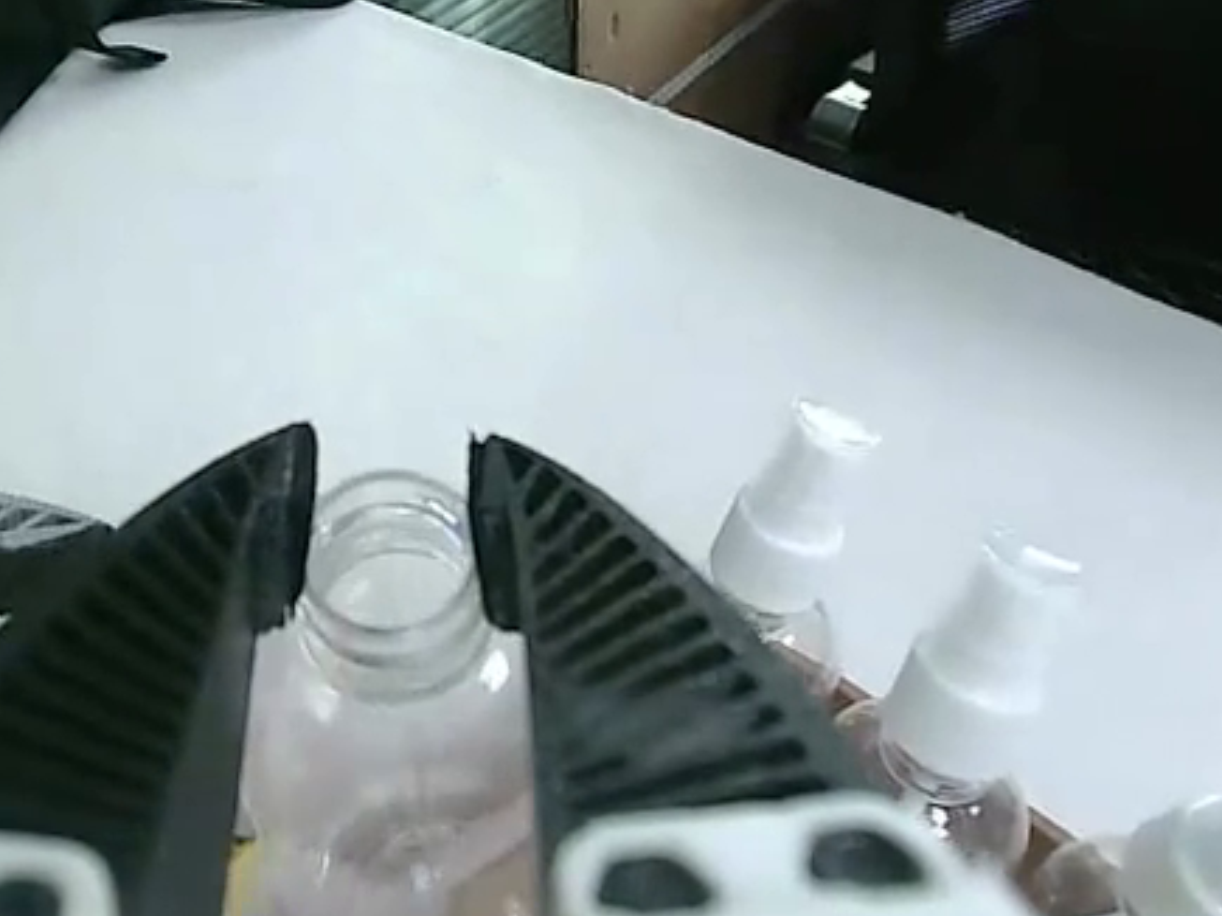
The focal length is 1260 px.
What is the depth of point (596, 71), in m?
1.331
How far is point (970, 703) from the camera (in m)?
0.220
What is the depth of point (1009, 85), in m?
0.625
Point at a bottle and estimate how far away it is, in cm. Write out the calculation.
Location: (776, 549)
Edge pixels: (716, 534), (838, 554)
Apparent span = √((838 − 716)² + (554 − 534)²) = 124 px
Actual span ≈ 2.5 cm
Distance from the camera = focal length × actual span / apparent span = 1260 × 2.5 / 124 = 25.4 cm
